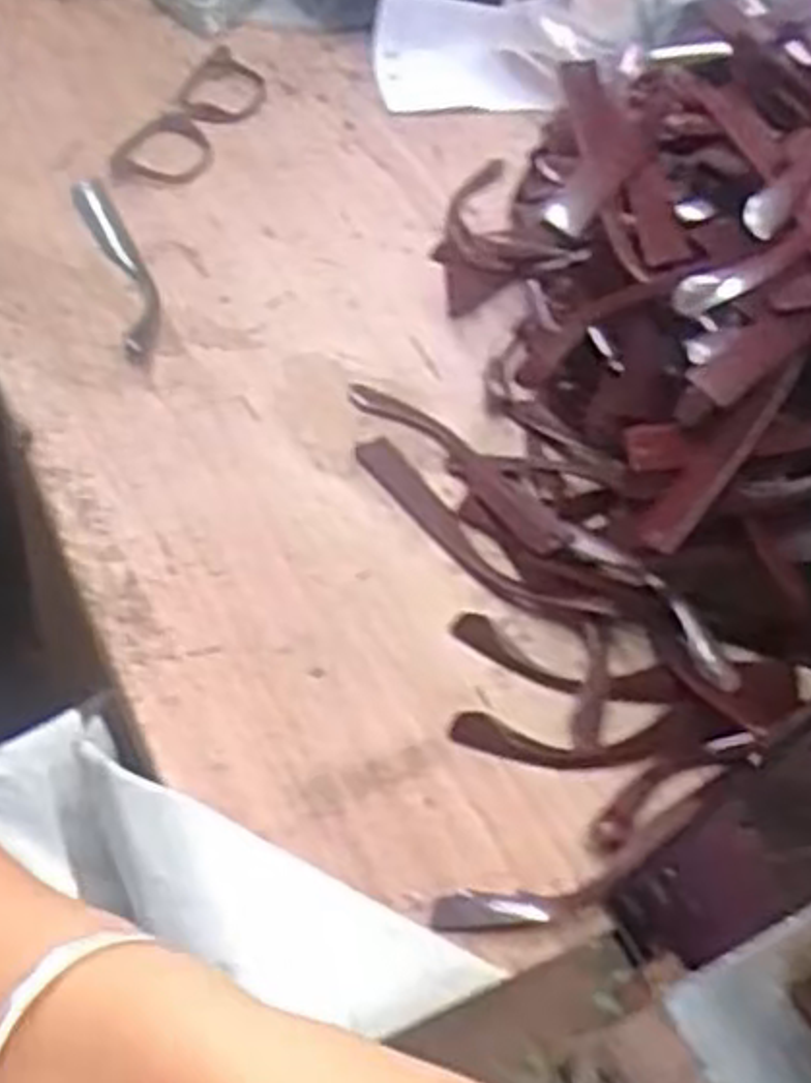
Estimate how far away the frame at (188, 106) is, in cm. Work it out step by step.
Endpoints: (236, 57), (115, 182)
True size ≈ 10.7 cm
Apparent size = √((236 - 115)² + (182 - 57)²) = 174 px
Focal length ≈ 1250 px
Distance = focal length × true size / apparent size = 1250 × 10.7 / 174 = 76.9 cm
